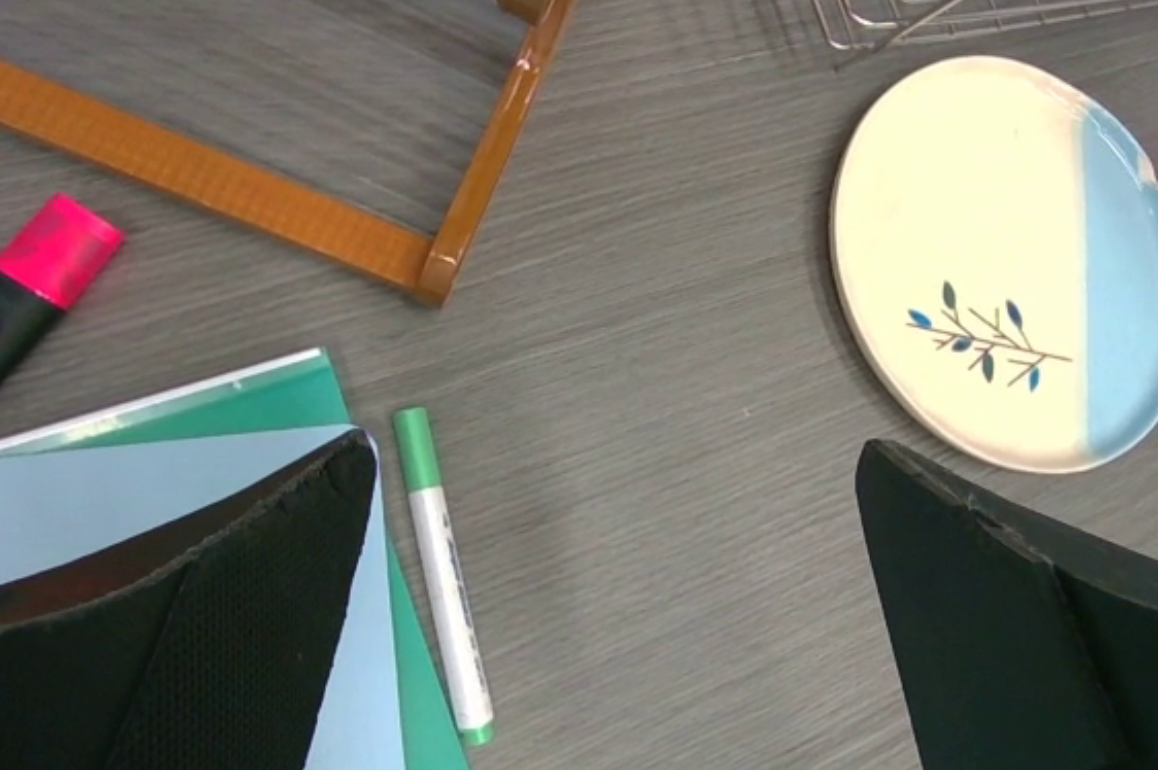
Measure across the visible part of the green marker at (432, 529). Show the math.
True span ≈ 12.1 cm
Edge pixels: (406, 411), (480, 744)
Span in the image = √((480 - 406)² + (744 - 411)²) = 341 px
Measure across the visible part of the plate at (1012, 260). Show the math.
True span ≈ 20.5 cm
Edge pixels: (907, 79), (1118, 454)
Span in the image = √((1118 - 907)² + (454 - 79)²) = 430 px
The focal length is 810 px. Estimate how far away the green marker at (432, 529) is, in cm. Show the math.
Depth = focal length × true span / span in the image = 810 × 12.1 / 341 = 28.7 cm
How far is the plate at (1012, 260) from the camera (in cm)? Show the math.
Depth = focal length × true span / span in the image = 810 × 20.5 / 430 = 38.6 cm
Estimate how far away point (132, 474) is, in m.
0.263
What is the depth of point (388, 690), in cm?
27.6
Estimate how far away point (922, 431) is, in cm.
36.7
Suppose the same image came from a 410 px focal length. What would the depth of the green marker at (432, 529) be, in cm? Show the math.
Depth = focal length × true span / span in the image = 410 × 12.1 / 341 = 14.5 cm
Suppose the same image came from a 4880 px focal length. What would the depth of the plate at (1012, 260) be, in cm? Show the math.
Depth = focal length × true span / span in the image = 4880 × 20.5 / 430 = 232.7 cm
